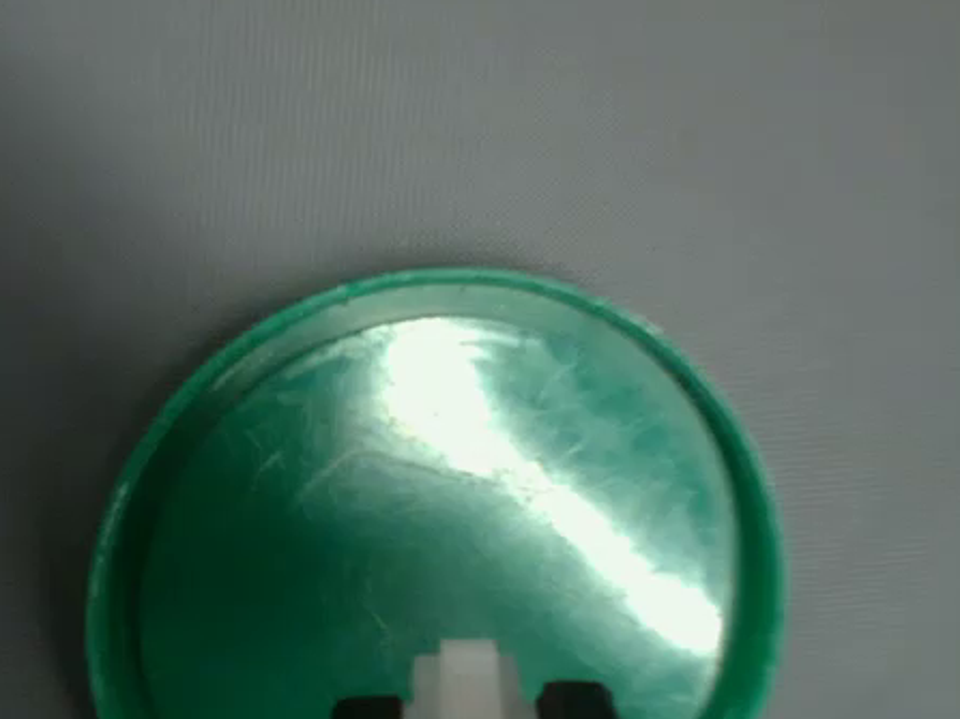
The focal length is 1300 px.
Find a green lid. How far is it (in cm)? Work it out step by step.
Pixel: (361, 541)
Edges: (87, 625), (773, 510)
Apparent span = sqrt((773 - 87)**2 + (625 - 510)**2) = 696 px
Actual span ~ 8.5 cm
Distance = focal length * actual span / apparent span = 1300 * 8.5 / 696 = 15.9 cm
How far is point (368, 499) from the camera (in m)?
0.159
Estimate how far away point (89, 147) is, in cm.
15.0
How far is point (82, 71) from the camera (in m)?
0.149
